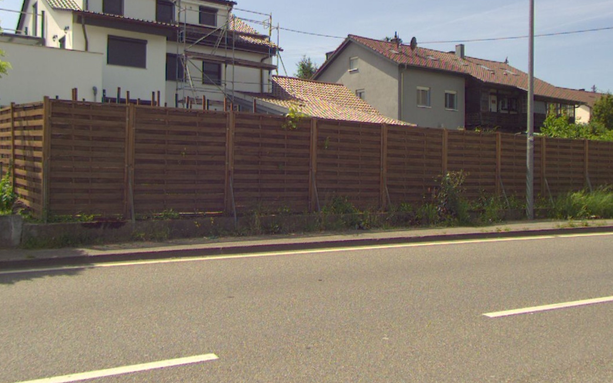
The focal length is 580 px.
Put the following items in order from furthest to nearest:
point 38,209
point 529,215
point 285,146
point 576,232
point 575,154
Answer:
point 575,154 → point 529,215 → point 576,232 → point 285,146 → point 38,209

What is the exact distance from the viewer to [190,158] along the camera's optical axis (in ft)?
32.7

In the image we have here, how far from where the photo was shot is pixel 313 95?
1224 inches

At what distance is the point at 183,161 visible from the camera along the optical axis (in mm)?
9906

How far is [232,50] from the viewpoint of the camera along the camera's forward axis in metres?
28.8

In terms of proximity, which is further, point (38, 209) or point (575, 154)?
point (575, 154)

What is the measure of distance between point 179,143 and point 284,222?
244cm

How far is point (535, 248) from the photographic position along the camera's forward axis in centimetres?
1015

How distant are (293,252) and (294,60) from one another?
5720 centimetres

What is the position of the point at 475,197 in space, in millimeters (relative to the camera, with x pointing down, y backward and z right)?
(118, -14445, 4025)

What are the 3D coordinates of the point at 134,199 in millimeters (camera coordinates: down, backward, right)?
(129, -9439, -2881)

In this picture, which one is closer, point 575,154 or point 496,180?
point 496,180

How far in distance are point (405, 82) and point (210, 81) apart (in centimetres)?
1542

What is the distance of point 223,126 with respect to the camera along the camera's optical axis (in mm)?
10311

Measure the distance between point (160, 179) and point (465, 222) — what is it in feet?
21.6

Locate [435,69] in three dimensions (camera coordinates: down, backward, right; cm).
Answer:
(-807, -4039, 873)

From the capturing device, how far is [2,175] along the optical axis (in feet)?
32.3

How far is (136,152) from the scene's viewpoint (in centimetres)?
942

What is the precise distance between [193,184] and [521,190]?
9188 mm

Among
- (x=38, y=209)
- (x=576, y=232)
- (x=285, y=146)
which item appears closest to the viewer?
(x=38, y=209)

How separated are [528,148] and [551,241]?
443 centimetres

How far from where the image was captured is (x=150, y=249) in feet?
27.1

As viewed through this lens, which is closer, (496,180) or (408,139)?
(408,139)
